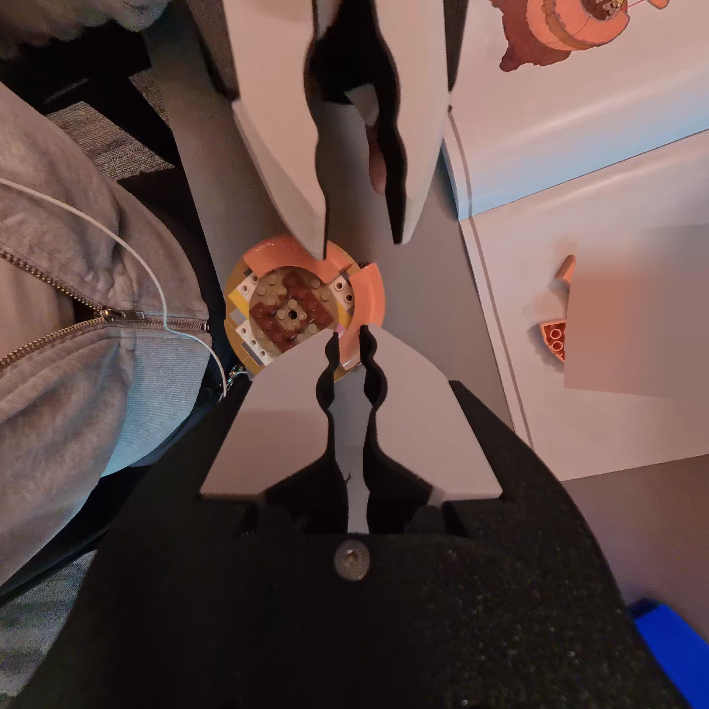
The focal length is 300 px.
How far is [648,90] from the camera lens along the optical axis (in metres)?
0.16

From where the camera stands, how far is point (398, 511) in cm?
23.6

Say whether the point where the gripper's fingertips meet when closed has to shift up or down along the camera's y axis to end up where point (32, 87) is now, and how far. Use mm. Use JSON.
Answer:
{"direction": "up", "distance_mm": 214}

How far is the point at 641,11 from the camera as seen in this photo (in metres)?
0.16

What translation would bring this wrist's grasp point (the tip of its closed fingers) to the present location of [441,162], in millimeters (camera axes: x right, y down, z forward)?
(58, -114, 49)

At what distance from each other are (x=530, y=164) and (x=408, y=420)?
0.19 m

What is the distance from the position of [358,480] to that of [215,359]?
0.17m

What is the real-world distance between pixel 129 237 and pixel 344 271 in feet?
0.61

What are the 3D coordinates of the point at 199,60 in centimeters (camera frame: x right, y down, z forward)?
(-10.5, -19.9, 20.1)

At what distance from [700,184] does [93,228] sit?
1.180ft

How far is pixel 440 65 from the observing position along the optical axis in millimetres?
108

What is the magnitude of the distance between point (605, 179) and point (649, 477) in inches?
7.88

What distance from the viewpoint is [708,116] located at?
0.534ft

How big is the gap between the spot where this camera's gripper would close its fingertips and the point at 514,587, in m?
0.11

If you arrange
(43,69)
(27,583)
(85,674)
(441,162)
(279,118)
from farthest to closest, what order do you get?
1. (27,583)
2. (43,69)
3. (441,162)
4. (279,118)
5. (85,674)

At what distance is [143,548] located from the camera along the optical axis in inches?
2.13

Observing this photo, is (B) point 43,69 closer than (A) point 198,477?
No

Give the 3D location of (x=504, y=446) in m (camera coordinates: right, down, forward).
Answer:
(0.037, 0.023, 0.073)

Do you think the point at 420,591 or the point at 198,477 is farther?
the point at 198,477

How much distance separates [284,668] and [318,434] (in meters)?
0.04

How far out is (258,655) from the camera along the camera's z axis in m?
0.04

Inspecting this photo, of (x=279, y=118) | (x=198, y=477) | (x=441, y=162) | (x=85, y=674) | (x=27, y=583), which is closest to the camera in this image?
(x=85, y=674)

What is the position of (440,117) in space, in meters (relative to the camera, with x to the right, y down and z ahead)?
(0.033, -0.092, 0.115)

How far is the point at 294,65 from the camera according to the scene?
0.09 metres

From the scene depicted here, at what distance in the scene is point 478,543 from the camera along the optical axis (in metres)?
0.05

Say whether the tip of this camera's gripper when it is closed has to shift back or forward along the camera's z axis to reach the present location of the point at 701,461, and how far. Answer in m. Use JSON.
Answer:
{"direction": "forward", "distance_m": 0.056}

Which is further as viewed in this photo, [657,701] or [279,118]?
[279,118]
